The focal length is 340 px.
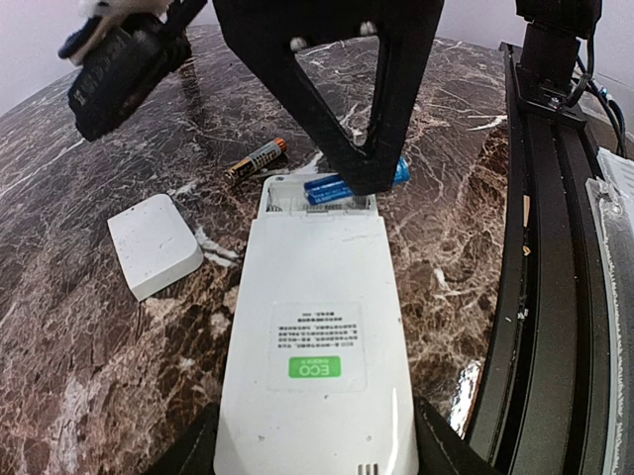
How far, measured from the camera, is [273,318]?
10.6 cm

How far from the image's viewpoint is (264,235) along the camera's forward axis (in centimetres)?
13.3

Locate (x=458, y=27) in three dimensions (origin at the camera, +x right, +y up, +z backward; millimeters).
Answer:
(254, 359, -461)

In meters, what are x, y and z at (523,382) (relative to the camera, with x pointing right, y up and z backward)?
(0.078, -0.052, -0.099)

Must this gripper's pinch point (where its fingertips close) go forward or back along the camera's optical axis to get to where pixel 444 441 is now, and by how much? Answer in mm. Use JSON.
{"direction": "back", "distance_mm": 25}

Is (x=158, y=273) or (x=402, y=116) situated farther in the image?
(x=158, y=273)

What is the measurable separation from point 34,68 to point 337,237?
2.253 ft

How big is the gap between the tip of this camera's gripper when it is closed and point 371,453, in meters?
0.02

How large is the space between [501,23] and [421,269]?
0.54 meters

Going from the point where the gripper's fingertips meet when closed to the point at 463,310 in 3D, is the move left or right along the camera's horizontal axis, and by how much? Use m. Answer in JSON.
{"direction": "right", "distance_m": 0.058}

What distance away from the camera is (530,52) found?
265 mm

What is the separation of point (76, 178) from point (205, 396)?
19.6cm

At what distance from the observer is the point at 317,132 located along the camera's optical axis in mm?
110

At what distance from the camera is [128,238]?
5.66 inches

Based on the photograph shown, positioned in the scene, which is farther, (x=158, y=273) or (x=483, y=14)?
(x=483, y=14)

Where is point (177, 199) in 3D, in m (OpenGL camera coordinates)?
(-0.073, 0.022, -0.179)

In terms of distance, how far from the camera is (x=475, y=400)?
9.7 cm

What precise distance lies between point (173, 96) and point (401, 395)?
315 mm

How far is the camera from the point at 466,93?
0.27m

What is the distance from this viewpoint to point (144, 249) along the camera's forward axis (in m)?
0.14

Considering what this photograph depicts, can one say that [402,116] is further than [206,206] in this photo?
No

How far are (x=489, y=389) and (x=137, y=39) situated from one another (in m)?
0.17

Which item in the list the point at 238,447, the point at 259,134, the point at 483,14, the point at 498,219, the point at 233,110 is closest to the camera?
the point at 238,447

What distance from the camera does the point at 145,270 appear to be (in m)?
0.13

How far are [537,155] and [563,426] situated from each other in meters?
0.18

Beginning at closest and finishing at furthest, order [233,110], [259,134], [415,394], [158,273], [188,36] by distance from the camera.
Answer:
[415,394]
[158,273]
[259,134]
[233,110]
[188,36]

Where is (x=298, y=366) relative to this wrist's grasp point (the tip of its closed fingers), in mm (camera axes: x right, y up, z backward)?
(-5, 17, -1)
